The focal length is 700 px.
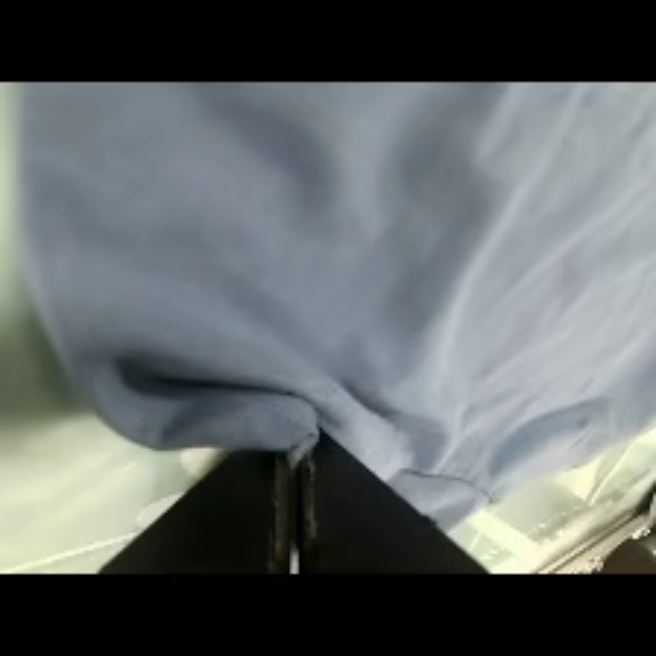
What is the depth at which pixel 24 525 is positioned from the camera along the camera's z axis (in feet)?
0.508

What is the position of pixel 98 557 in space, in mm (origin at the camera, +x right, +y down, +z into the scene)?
(-52, 55, 177)

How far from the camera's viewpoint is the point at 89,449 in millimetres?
154

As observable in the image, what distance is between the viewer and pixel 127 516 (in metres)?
0.175

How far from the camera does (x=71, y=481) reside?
6.15 inches

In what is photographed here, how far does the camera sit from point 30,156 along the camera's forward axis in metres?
0.109

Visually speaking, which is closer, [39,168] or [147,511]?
[39,168]

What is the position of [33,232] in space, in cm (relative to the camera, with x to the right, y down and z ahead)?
(-4.5, -1.8, 11.6)

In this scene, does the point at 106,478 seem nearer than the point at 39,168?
No

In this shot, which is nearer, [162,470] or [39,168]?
[39,168]

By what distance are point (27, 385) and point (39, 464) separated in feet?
0.073

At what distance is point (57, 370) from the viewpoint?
0.449ft

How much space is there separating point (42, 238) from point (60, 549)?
8.3 cm

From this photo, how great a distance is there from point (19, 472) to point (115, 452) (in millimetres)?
22

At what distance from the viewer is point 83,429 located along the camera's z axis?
0.490 ft

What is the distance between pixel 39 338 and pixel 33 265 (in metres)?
0.016

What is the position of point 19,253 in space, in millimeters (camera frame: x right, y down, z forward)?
(-48, -14, 117)

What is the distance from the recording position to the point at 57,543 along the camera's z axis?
0.540 ft

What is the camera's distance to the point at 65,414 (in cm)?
14.4
